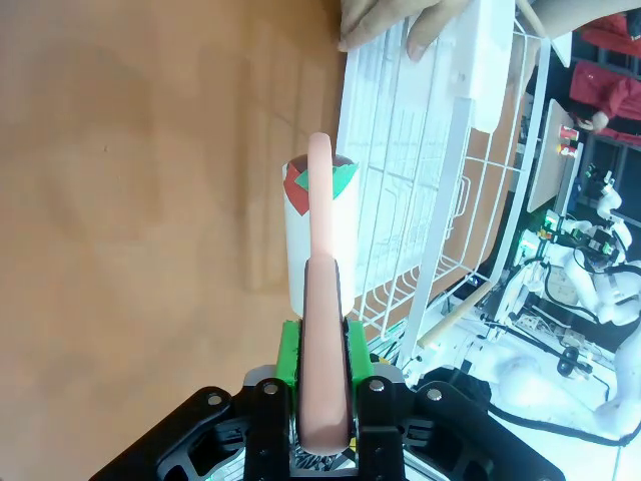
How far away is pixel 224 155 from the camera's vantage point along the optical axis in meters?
0.290

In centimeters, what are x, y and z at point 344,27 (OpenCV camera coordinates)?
(2.2, -20.0, 29.1)

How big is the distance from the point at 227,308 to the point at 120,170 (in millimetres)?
176

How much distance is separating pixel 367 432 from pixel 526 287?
261.6 cm

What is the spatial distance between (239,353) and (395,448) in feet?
1.072

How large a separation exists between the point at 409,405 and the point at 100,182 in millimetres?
236

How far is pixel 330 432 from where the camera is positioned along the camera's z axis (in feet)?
0.364

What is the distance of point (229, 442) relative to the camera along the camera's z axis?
10.2 centimetres

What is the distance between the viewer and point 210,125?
0.887 ft

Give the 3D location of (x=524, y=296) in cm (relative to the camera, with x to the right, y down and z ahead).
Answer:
(151.3, 36.9, 238.2)

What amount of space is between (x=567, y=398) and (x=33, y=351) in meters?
1.032

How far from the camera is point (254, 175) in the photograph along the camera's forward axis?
12.59 inches

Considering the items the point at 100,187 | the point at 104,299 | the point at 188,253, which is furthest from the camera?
the point at 188,253

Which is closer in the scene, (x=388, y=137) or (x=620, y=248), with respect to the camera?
(x=388, y=137)

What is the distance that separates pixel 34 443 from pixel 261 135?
1.186 ft

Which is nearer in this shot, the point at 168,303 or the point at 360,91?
the point at 168,303

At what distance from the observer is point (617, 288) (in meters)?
0.782

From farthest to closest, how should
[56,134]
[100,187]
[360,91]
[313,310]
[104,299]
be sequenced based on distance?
[360,91] → [104,299] → [100,187] → [56,134] → [313,310]

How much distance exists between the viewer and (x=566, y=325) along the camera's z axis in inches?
157.63

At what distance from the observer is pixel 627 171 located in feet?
10.331

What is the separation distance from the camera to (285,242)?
1.240 feet

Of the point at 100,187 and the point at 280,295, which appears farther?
the point at 280,295

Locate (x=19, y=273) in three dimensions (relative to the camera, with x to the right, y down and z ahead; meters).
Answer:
(-0.211, 0.019, 0.192)
